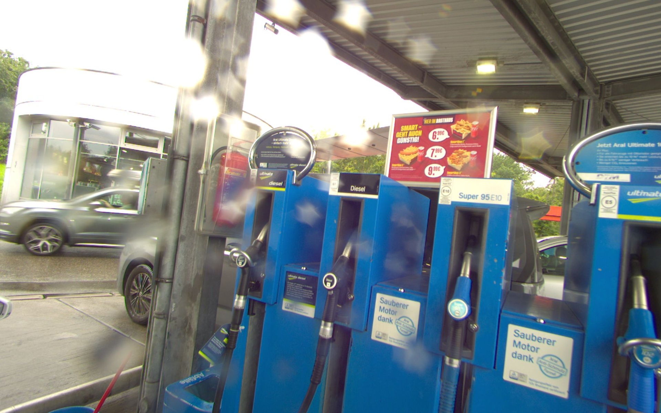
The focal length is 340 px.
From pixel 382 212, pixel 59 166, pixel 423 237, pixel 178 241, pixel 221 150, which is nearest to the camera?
pixel 382 212

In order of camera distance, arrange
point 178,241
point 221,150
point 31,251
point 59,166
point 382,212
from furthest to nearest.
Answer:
point 59,166 > point 31,251 > point 178,241 > point 221,150 > point 382,212

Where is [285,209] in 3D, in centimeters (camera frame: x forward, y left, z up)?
(145, 20, 3)

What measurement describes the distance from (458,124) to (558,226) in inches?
20.5

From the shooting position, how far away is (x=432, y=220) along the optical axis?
141cm

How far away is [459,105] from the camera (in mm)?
1327

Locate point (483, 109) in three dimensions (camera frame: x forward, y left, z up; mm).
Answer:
(1303, -580, 393)

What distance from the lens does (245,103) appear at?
1.95 m

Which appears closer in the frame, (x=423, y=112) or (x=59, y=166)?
(x=423, y=112)

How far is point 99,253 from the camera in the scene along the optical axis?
25.3 feet

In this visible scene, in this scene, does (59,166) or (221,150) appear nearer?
(221,150)

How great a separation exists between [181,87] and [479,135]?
1.75m

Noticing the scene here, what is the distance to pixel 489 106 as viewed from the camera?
1216mm

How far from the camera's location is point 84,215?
706cm

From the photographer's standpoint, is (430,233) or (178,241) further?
(178,241)

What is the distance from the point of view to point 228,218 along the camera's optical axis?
1.79 metres

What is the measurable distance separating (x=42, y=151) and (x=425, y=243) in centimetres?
1806

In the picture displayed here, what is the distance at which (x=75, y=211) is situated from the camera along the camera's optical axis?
6965 millimetres

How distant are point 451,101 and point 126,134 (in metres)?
14.7

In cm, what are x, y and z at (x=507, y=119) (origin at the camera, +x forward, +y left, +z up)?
(126, -65, 34)

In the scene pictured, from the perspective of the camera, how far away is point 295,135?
4.94ft

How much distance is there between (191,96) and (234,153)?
20.4 inches

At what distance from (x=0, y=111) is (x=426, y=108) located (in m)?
44.9
